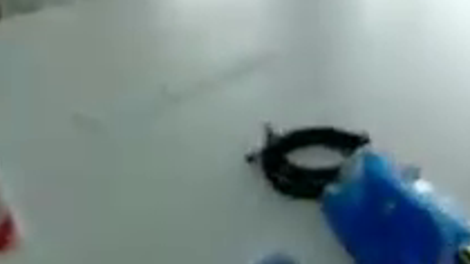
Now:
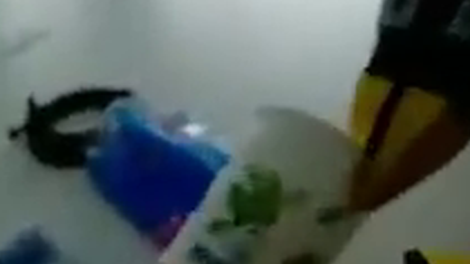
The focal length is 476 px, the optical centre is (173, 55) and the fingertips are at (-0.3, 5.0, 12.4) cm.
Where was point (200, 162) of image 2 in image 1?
[437, 217]
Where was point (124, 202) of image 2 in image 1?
[356, 241]
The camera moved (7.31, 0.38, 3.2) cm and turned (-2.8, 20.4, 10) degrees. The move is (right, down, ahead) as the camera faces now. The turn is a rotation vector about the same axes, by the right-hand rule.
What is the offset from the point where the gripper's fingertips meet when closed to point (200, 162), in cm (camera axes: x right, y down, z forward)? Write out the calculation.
In image 1: (437, 217)
Lens distortion: too large to triangulate
Depth ≈ 31.0 cm
Right of the camera = (x - centre x) × depth / focal length = (200 - 173) × 31.0 / 476 = 1.8 cm
Down from the camera = (y - centre y) × depth / focal length = (162 - 55) × 31.0 / 476 = 7.0 cm
Offset = (right, down, depth) - fingertips = (1.8, 7.0, 31.0) - (-0.3, 5.0, 12.4) = (2.1, 2.0, 18.6) cm
Between the fingers? no
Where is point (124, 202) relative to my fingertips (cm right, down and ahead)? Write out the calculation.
In image 1: (356, 241)
Lens distortion: too large to triangulate
Depth ≈ 32.2 cm
Right of the camera ≈ -3.5 cm
Down from the camera ≈ 10.4 cm
Offset = (right, down, depth) - fingertips = (-3.5, 10.4, 32.2) - (-0.3, 5.0, 12.4) = (-3.2, 5.4, 19.8) cm
Between the fingers? no
